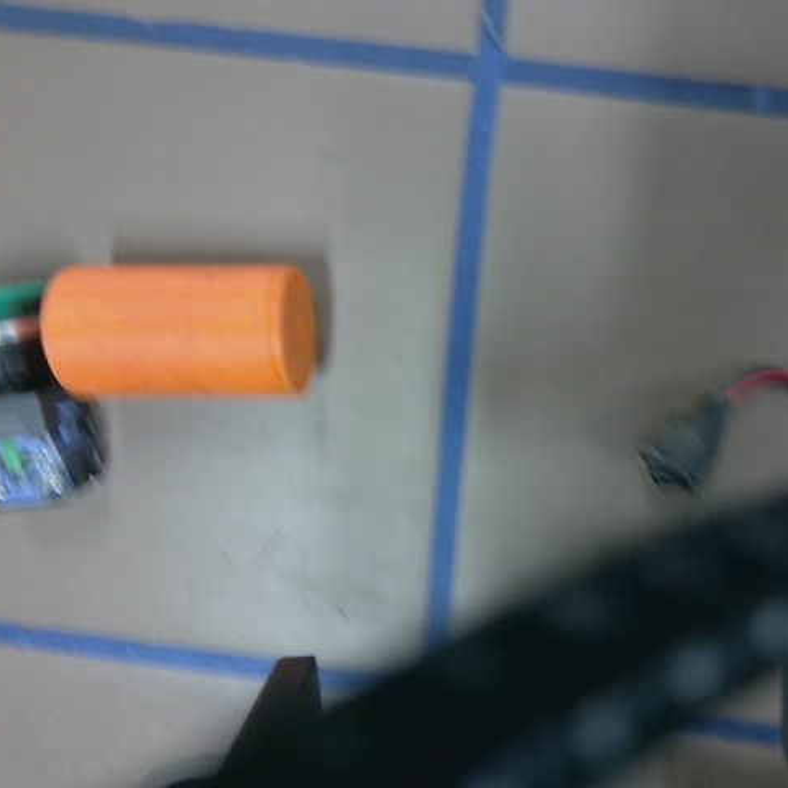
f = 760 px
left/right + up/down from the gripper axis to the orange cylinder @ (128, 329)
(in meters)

left 0.135 and up 0.070

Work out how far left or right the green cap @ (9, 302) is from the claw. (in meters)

left 0.191

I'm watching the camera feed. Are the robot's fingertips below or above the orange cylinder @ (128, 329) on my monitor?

below

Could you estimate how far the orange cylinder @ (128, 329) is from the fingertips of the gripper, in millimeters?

186

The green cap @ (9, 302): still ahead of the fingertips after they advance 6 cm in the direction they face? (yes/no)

yes

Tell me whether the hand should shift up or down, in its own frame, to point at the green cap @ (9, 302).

up

